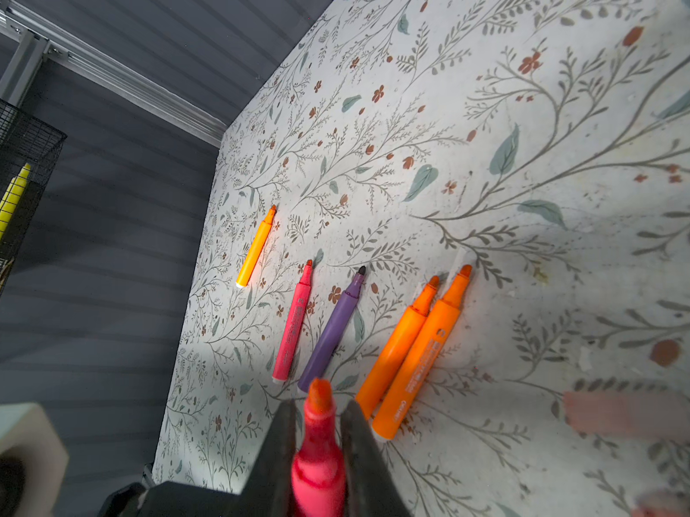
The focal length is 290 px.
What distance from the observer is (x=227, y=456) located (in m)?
0.341

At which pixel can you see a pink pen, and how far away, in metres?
[294, 322], 0.296 metres

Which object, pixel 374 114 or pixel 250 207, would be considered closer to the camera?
pixel 374 114

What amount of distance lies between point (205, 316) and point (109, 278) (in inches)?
9.25

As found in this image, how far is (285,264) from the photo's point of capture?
13.93 inches

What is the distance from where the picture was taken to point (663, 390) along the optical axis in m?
0.129

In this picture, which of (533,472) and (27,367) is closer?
(533,472)

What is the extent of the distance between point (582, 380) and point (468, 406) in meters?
0.057

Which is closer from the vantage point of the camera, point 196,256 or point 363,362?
point 363,362

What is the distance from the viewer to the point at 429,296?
201 mm

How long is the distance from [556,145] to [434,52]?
14.6 centimetres

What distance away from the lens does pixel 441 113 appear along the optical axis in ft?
0.791

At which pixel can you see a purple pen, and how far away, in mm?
(334, 326), 253 mm

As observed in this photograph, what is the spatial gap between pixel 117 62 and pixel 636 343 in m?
0.882

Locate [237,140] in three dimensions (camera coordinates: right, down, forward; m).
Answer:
(-0.238, -0.243, 0.615)

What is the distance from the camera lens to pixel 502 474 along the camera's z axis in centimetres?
15.8

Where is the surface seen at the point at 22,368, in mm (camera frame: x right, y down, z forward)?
(-536, 171, 439)

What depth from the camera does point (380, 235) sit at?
0.256 meters

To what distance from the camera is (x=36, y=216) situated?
477mm
